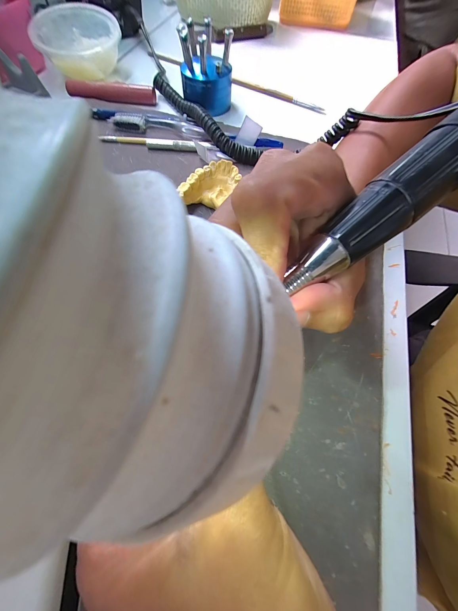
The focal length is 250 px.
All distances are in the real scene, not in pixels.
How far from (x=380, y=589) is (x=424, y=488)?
10.8 cm

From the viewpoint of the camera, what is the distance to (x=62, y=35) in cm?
29.6

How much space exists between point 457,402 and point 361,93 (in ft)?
2.073

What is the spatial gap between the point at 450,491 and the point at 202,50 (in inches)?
17.01

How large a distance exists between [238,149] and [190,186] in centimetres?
8.0

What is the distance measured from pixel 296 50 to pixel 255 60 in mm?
69

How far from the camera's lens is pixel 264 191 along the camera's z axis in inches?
3.31

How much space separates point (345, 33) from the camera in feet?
1.407

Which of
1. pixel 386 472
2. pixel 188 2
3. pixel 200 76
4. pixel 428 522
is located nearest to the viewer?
pixel 386 472

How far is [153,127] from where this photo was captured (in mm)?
284

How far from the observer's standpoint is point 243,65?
0.456m

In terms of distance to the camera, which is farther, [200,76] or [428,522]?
[200,76]

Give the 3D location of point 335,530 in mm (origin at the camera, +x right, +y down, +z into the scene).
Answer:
(55, 116, 130)

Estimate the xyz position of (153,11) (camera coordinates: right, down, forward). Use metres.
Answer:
(-0.155, -0.605, 0.516)

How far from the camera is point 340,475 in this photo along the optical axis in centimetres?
14.0

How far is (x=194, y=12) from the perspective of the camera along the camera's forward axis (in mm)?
421

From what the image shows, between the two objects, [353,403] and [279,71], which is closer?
[353,403]

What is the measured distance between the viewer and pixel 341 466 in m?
0.142

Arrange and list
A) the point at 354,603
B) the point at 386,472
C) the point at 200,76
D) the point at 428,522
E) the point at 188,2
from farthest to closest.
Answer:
the point at 188,2
the point at 200,76
the point at 428,522
the point at 386,472
the point at 354,603

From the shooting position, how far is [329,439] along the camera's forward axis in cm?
14.9

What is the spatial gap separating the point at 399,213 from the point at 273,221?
56mm

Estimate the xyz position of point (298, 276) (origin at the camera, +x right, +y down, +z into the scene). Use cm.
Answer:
(3.1, -1.3, 11.0)
